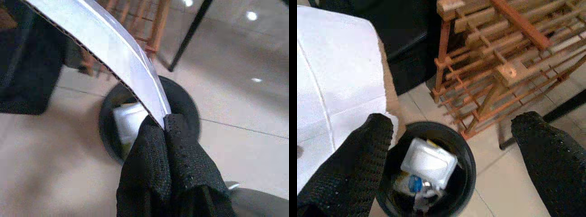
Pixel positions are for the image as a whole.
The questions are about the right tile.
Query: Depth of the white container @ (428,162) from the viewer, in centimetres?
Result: 54.2 cm
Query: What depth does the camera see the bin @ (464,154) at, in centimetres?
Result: 52.6 cm
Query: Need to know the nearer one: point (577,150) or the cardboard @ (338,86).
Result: point (577,150)
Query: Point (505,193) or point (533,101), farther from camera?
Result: point (533,101)
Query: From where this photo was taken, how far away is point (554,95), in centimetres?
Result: 80.2 cm
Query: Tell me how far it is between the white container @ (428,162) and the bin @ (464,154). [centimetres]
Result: 10.9 cm
